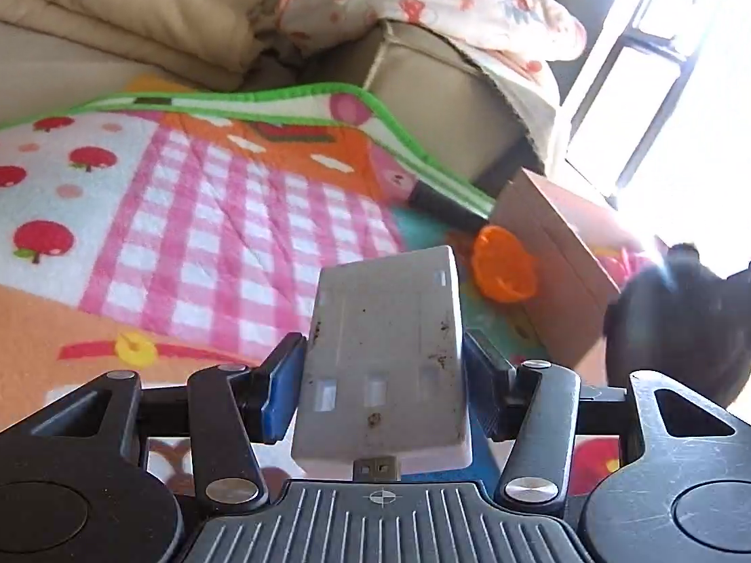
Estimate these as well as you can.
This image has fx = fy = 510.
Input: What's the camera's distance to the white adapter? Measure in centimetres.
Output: 12.2 centimetres
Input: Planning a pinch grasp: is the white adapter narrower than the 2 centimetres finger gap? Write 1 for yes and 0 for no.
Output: 0
